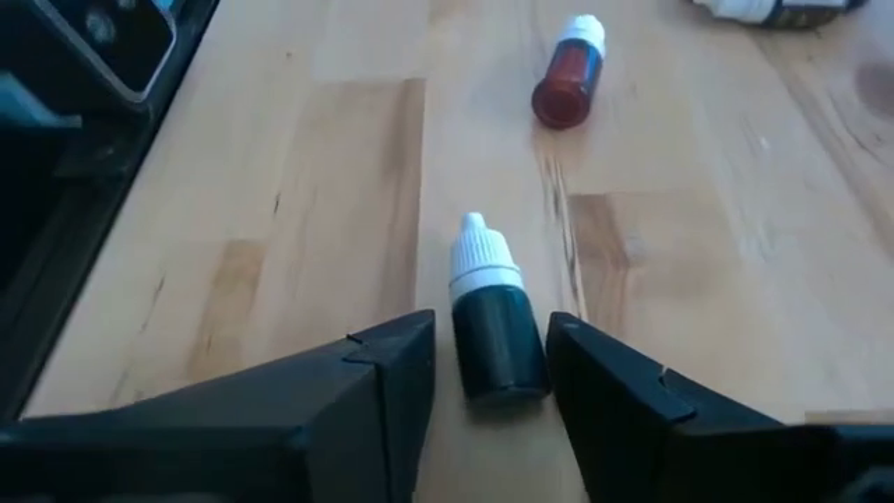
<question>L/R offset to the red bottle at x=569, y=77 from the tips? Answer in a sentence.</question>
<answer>In the left-right direction, the red bottle at x=569, y=77 is displaced from the claw by 21 millimetres to the right.</answer>
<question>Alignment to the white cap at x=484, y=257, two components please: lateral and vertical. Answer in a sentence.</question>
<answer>The in-plane displacement between the gripper axis and the white cap at x=484, y=257 amounts to 4 millimetres to the left and 19 millimetres up.</answer>
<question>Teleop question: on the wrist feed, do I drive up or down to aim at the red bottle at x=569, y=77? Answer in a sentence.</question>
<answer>In my own camera frame, to point at the red bottle at x=569, y=77 I have to go up.</answer>
